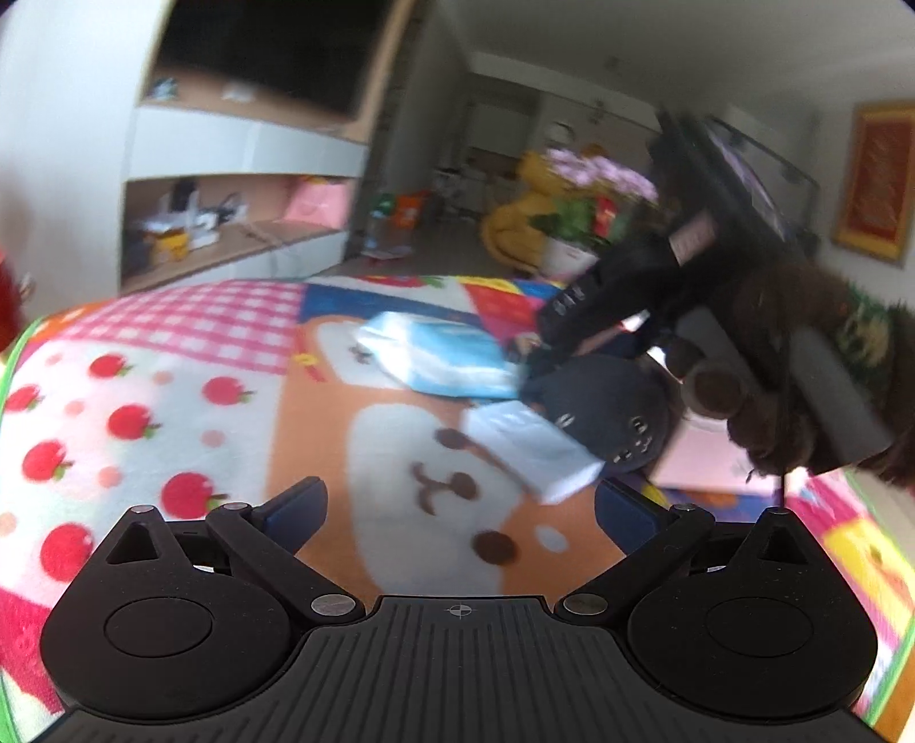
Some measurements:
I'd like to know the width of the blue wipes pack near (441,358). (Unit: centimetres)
5.3
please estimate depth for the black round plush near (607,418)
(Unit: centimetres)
24.6
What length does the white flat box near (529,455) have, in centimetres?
8.4
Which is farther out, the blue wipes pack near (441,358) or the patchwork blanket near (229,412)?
blue wipes pack
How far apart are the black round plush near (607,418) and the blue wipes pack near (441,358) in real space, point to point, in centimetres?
11.2
